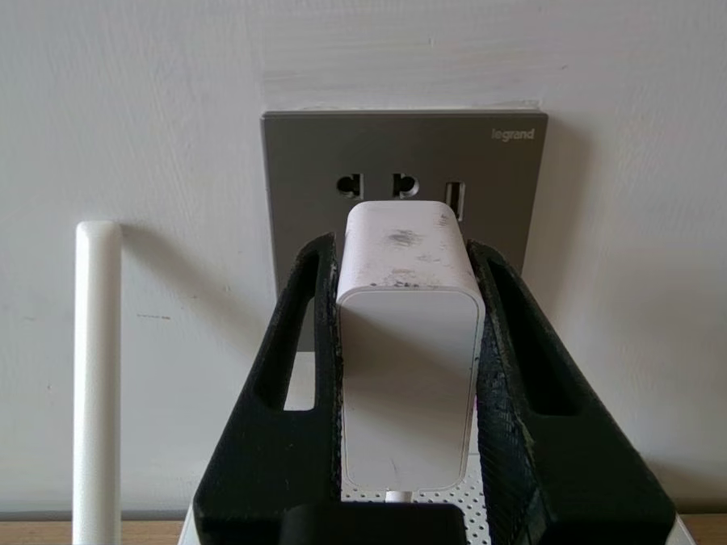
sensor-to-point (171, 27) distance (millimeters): 153
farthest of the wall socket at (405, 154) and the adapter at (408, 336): wall socket
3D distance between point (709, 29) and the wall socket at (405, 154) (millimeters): 93
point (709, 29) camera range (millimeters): 151
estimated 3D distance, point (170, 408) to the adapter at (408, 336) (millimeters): 142
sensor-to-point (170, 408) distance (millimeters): 209
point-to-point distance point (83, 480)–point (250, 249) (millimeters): 90
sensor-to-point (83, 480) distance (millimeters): 163
